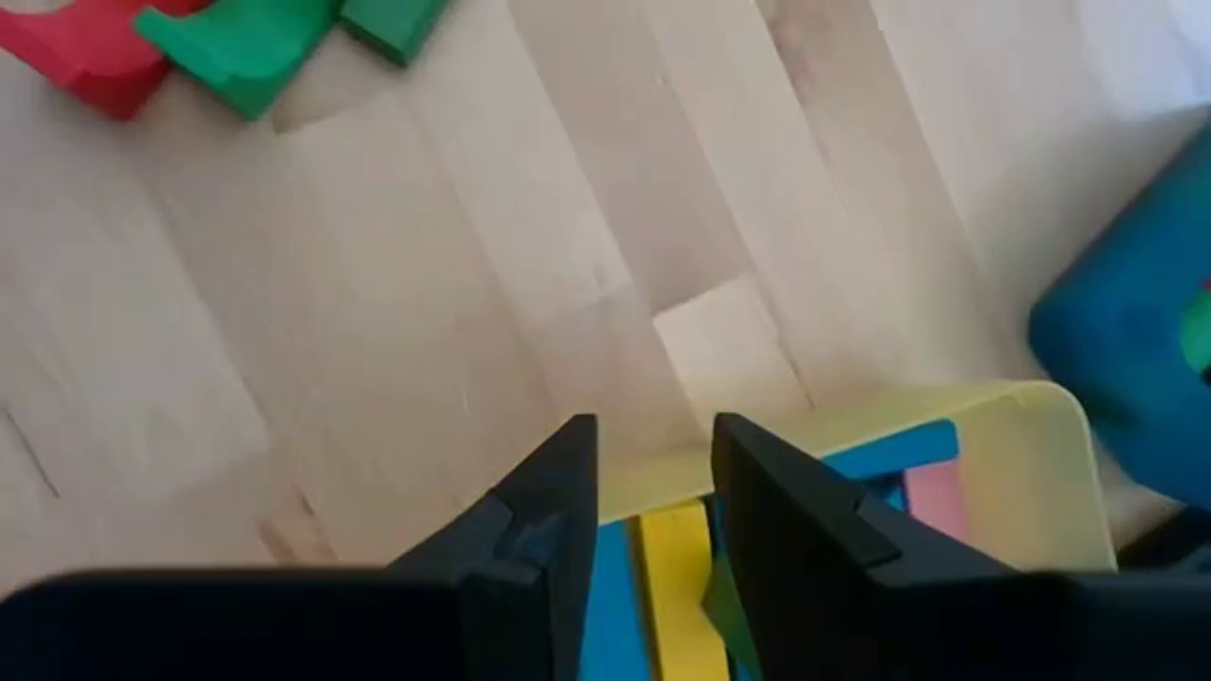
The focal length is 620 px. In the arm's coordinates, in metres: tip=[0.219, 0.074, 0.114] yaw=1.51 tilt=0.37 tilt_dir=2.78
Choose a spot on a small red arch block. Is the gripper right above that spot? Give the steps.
Small red arch block: pixel (82, 46)
Where the gripper would land: (592, 381)
Gap right in the image ≈ -0.159 m
Gap up in the image ≈ 0.105 m
Image right, in the arm's axes = (cos(yaw), sin(yaw)) = (cos(1.51), sin(1.51)) = (0.061, 0.998)
Image up, in the arm's axes = (-sin(yaw), cos(yaw)) = (-0.998, 0.061)
Move = gap right × image right + gap up × image up = -0.159 × (0.061, 0.998) + 0.105 × (-0.998, 0.061) = (-0.114, -0.152) m
New position = tip + move = (0.219, 0.074) + (-0.114, -0.152) = (0.105, -0.078) m
Distance to move = √((-0.114)² + (-0.152)²) = 0.190 m
Lined up (within 0.02 m)? 0.190 ≥ 0.02, so no
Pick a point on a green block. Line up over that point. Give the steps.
Green block: pixel (241, 44)
Where the gripper would land: (592, 381)
Gap right in the image ≈ -0.117 m
Gap up in the image ≈ 0.111 m
Image right, in the arm's axes = (cos(yaw), sin(yaw)) = (cos(1.51), sin(1.51)) = (0.061, 0.998)
Image up, in the arm's axes = (-sin(yaw), cos(yaw)) = (-0.998, 0.061)
Move = gap right × image right + gap up × image up = -0.117 × (0.061, 0.998) + 0.111 × (-0.998, 0.061) = (-0.118, -0.110) m
New position = tip + move = (0.219, 0.074) + (-0.118, -0.110) = (0.101, -0.036) m
Distance to move = √((-0.118)² + (-0.110)²) = 0.161 m
Lined up to begin with (within 0.02 m)? 0.161 ≥ 0.02, so no
